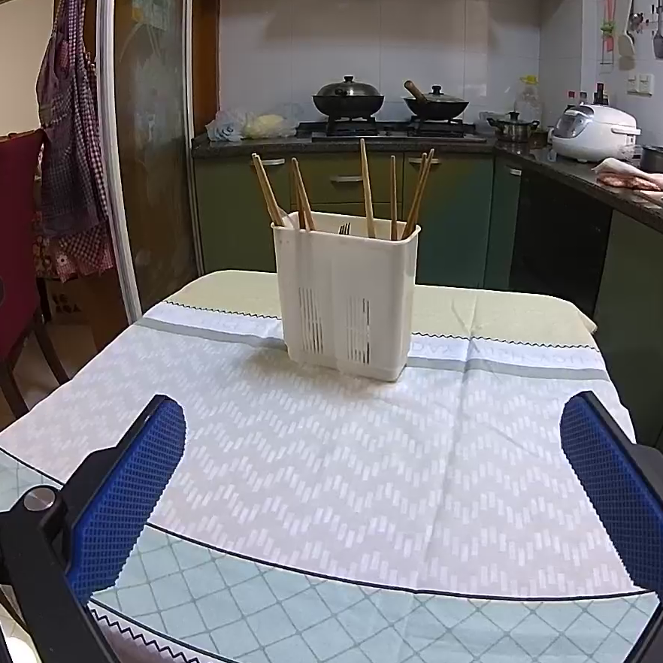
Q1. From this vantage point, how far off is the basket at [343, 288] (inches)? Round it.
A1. 18 inches

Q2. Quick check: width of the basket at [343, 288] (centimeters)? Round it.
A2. 14 centimeters

